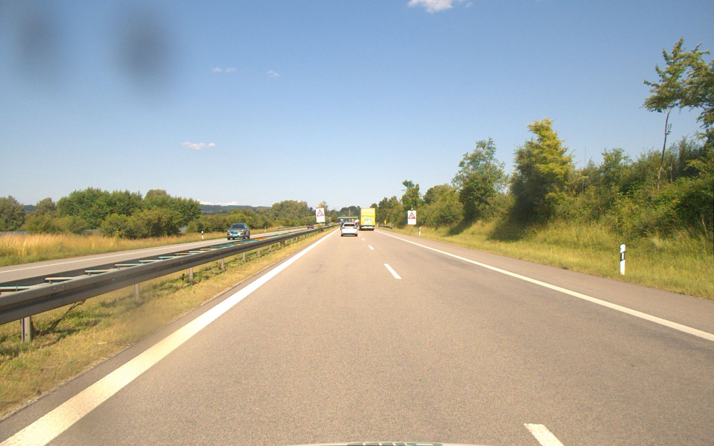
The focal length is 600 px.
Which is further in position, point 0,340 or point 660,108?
point 660,108

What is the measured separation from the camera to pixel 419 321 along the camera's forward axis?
9261mm

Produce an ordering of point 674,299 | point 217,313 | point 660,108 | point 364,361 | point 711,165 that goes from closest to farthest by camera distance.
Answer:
point 364,361, point 217,313, point 674,299, point 711,165, point 660,108

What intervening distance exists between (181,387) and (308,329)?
3064mm

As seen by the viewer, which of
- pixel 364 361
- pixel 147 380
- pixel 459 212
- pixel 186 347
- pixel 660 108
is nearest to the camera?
pixel 147 380

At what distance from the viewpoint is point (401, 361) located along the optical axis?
22.0ft

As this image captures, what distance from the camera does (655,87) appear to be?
85.0 feet

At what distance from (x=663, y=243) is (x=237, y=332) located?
59.3ft

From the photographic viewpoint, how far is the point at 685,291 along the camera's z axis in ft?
45.0

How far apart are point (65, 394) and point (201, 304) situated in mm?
5711

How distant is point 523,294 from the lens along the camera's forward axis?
12942 mm

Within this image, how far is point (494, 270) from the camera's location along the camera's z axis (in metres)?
19.2

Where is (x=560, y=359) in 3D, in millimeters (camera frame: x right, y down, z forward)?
(2228, 1506, 6770)

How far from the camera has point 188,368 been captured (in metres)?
6.21

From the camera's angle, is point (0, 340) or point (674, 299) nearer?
point (0, 340)

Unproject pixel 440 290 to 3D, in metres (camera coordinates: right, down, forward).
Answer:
(1.73, 1.52, 13.45)

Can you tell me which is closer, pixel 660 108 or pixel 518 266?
pixel 518 266

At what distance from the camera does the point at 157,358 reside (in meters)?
6.66

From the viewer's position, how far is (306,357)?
22.3 ft

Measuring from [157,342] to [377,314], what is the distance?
12.2ft

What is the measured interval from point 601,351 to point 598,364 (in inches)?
27.2

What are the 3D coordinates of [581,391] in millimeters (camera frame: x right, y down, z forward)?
(2011, 1508, 5520)

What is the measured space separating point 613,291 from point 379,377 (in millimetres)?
9337
